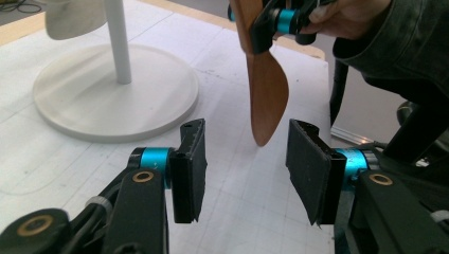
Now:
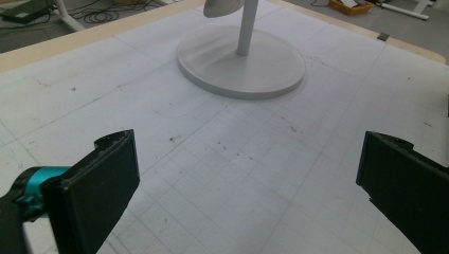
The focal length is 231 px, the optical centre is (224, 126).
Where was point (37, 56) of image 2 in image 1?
out of view
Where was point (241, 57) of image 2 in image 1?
[124, 86]
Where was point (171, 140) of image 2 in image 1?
hidden
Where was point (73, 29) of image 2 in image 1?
out of view
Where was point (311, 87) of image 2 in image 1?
[207, 108]
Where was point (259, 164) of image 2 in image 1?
hidden
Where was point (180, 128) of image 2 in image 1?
[41, 207]
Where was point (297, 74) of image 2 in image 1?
[189, 97]
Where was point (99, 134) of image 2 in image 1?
out of view
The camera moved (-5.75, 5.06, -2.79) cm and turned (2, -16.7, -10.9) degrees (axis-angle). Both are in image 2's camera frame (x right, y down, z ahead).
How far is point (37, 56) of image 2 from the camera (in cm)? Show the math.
In image 1: out of view, so can't triangulate
Depth ≈ 33.9 cm
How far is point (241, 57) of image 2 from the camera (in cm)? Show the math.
In image 1: (124, 86)
Lens distortion: small
Corrected for the turn = (124, 86) rotated by (-2, 16.7, 10.9) degrees = (204, 86)
Parallax in x = 204 - 241 = -37 px
Pixels from centre = 204 - 224 = -20 px
Depth = (focal length × move right - pixels from centre × move ahead) / parallax = (231 × (-5.75) - (-20) × (-2.79)) / (-37) = (-1328.25 - 55.8) / (-37) = -1384.05 / (-37) = 37.4 cm
